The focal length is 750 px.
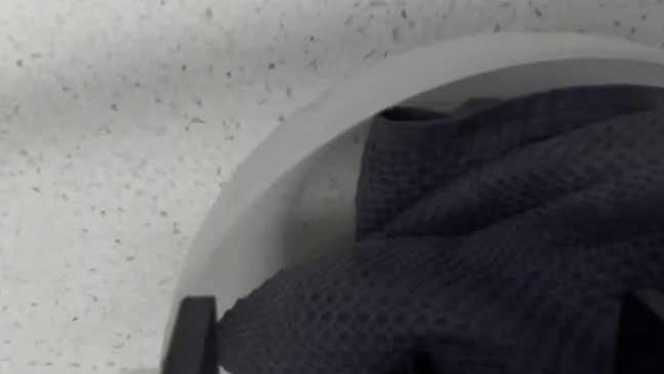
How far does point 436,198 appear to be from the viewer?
0.788ft

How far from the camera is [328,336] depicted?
8.24 inches

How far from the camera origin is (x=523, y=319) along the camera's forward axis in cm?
19.8

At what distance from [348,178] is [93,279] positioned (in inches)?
4.16

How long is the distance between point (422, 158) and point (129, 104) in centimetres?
10.0

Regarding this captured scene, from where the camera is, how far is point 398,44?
10.17 inches

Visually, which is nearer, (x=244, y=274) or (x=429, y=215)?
(x=429, y=215)

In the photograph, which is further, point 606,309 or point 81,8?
point 81,8

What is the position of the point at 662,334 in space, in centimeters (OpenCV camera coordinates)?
(6.2, 2.8, 14.3)

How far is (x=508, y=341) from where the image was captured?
0.636ft

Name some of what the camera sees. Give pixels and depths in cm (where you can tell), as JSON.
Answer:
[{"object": "bowl", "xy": [271, 196]}, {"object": "dark towel", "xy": [536, 259], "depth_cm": 21.1}]

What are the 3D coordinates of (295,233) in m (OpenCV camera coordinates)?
(-0.014, 0.018, 0.285)

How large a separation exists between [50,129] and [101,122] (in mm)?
18

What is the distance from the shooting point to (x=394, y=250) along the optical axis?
224 millimetres

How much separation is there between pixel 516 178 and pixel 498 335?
0.052 m

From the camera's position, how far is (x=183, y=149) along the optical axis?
0.263 m

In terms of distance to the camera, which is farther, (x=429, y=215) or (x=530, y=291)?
(x=429, y=215)

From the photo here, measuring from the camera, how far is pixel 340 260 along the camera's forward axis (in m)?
0.223
